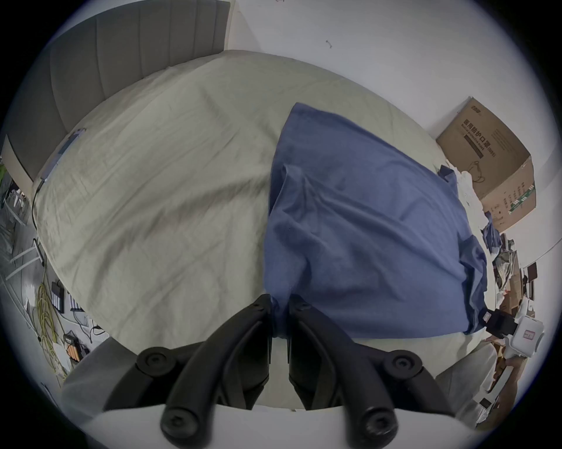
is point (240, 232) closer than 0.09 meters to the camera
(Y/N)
N
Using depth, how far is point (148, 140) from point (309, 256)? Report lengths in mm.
247 millimeters
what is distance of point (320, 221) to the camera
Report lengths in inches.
6.5 inches
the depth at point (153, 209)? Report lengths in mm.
124 millimeters
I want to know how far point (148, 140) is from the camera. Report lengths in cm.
15.7 centimeters
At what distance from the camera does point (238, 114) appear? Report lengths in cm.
21.4 centimeters
